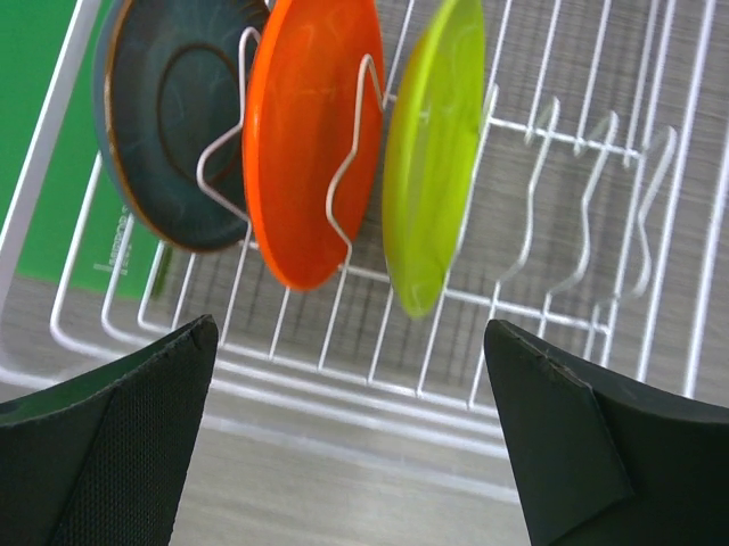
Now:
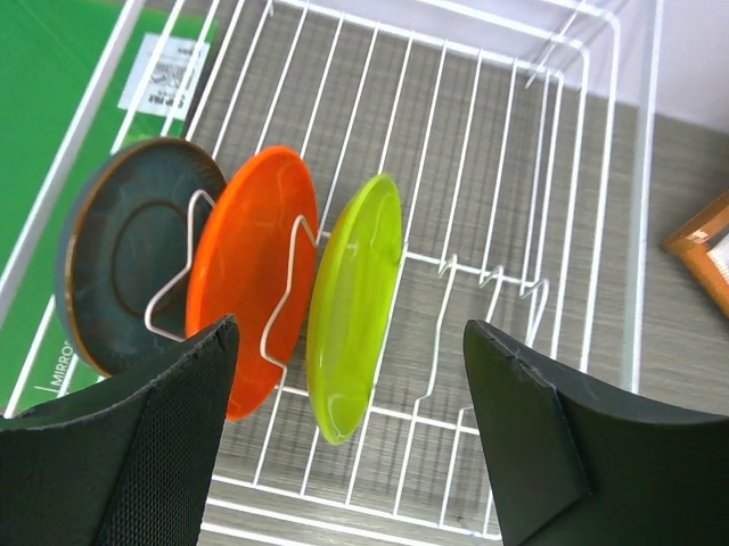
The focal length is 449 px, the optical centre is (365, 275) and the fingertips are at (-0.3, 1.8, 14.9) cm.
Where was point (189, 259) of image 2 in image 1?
[242, 112]
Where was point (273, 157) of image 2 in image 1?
out of view
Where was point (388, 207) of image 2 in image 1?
[470, 48]
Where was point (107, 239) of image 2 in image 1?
[148, 90]
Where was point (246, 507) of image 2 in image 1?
[313, 386]
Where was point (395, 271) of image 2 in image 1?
[476, 138]
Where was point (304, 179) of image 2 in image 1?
[366, 3]
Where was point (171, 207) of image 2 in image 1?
[212, 51]
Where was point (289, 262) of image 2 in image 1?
[356, 111]
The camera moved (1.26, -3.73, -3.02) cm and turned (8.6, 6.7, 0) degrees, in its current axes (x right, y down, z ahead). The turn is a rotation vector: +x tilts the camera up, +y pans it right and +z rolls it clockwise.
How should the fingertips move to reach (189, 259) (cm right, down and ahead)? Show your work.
In image 1: (242, 112)
Lens distortion: small
Corrected for the turn = (242, 112) rotated by (-8.6, -6.7, 0) degrees = (190, 180)
Parallax in y = 180 - 259 = -79 px
Pixels from centre = 180 - 275 = -95 px
Depth = (focal length * move down - pixels from centre * move ahead) / parallax = (449 * (-3.73) - (-95) * (-3.02)) / (-79) = (-1674.77 - 286.9) / (-79) = -1961.67 / (-79) = 24.8 cm
Right of the camera = (x - centre x) * depth / focal length = (189 - 365) * 24.8 / 449 = -9.7 cm
Down from the camera = (y - centre y) * depth / focal length = (259 - 275) * 24.8 / 449 = -0.9 cm
Offset = (right, down, depth) - fingertips = (-9.7, -0.9, 24.8) - (-0.3, 1.8, 14.9) = (-9.4, -2.7, 9.9) cm
Between the fingers? no
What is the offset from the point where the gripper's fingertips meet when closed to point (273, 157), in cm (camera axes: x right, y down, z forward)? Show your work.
In image 1: out of view, so can't triangulate
Depth by eye: about 22.2 cm
Right of the camera = (x - centre x) * depth / focal length = (273 - 365) * 22.2 / 449 = -4.5 cm
Down from the camera = (y - centre y) * depth / focal length = (157 - 275) * 22.2 / 449 = -5.8 cm
Offset = (right, down, depth) - fingertips = (-4.5, -5.8, 22.2) - (-0.3, 1.8, 14.9) = (-4.2, -7.6, 7.3) cm
Between the fingers? no
